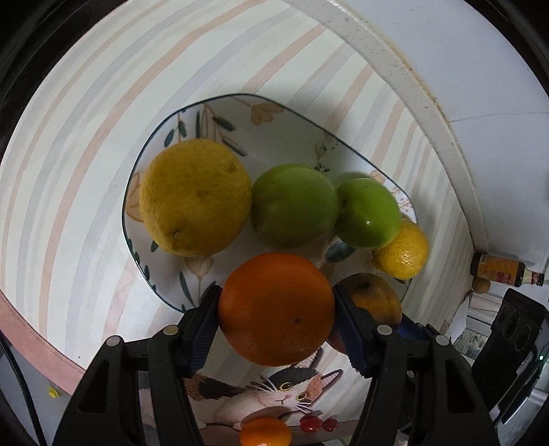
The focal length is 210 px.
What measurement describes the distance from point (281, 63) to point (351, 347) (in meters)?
0.222

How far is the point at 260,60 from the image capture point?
14.3 centimetres

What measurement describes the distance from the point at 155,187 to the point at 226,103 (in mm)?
82

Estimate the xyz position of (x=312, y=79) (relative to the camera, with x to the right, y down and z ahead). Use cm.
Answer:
(3.5, -14.9, 16.3)

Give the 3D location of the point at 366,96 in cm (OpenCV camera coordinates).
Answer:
(10.3, -15.6, 18.7)

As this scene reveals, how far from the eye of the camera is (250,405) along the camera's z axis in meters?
0.185

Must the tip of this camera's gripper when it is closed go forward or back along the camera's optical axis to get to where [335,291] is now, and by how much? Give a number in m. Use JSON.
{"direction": "back", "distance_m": 0.025}

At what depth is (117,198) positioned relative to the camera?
0.401 ft

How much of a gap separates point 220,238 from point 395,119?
25.5cm

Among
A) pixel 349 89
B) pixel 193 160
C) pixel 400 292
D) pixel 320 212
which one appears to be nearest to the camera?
pixel 193 160

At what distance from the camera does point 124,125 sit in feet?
0.376

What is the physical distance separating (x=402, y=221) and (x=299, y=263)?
0.121 metres

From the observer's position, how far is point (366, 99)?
0.188m

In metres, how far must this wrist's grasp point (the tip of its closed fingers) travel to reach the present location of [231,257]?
0.042

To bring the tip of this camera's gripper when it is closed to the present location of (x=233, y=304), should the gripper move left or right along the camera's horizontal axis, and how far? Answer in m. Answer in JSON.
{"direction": "left", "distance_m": 0.019}

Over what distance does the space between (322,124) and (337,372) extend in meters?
0.290

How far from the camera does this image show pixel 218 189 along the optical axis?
0.287 ft

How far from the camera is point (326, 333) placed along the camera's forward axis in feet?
0.311

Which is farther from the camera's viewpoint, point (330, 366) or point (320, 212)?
point (330, 366)

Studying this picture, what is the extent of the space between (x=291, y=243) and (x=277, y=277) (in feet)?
0.121

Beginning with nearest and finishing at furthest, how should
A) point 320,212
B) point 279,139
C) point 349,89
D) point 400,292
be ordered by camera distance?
point 320,212, point 279,139, point 349,89, point 400,292

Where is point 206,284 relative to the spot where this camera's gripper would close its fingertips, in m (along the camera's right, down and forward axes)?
(-0.049, 0.002, 0.011)

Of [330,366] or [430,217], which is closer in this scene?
[330,366]

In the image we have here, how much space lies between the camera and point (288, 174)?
11.3 centimetres

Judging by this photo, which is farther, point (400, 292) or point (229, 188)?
point (400, 292)

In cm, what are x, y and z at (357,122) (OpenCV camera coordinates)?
(8.4, -11.5, 18.6)

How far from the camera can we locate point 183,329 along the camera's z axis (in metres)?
0.077
